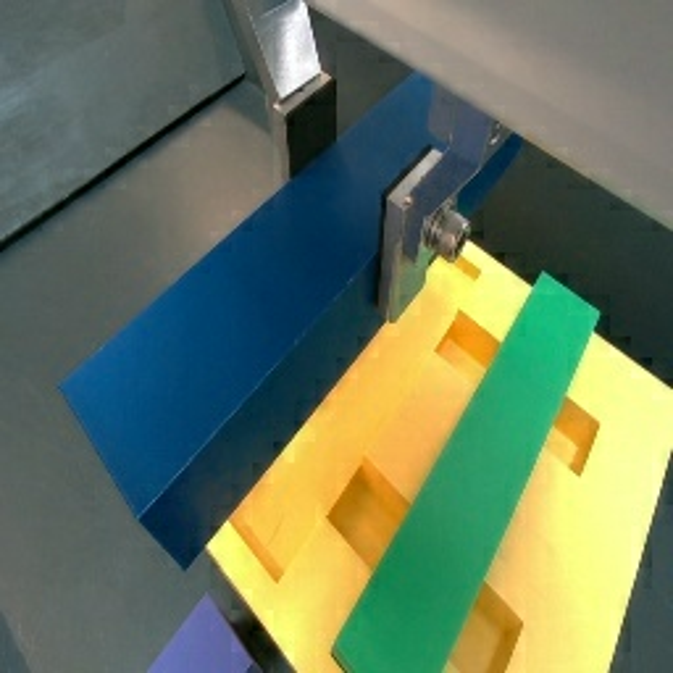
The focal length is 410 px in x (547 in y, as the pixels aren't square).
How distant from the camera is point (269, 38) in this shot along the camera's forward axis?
119 millimetres

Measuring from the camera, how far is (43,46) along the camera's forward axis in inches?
14.32

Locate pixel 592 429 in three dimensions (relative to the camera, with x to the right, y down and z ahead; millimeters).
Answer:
(156, 42, 241)

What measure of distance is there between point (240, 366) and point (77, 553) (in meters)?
0.214

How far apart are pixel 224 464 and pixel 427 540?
0.362 feet

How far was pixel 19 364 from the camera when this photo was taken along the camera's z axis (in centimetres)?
30.1

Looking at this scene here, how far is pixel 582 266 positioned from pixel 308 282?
27.6 cm

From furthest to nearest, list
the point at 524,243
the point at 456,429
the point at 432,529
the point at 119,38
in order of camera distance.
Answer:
the point at 119,38
the point at 524,243
the point at 456,429
the point at 432,529

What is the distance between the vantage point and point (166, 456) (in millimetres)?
93

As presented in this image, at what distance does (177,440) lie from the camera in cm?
9.5

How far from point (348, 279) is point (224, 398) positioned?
4.2cm

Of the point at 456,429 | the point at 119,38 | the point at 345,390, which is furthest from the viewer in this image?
the point at 119,38

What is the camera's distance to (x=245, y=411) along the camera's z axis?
0.101 meters

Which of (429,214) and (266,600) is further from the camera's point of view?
(266,600)

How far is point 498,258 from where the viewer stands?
355 mm

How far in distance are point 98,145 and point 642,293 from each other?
1.532 ft

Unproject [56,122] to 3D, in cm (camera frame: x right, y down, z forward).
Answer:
(-24.8, -14.6, 37.0)

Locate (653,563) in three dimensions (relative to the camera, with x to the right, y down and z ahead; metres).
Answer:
(0.203, 0.107, 0.255)

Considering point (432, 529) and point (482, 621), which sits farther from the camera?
point (482, 621)

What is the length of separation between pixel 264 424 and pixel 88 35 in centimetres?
41.4

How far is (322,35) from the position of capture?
1.242 feet

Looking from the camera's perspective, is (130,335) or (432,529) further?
(432,529)

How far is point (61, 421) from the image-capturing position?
0.282 meters
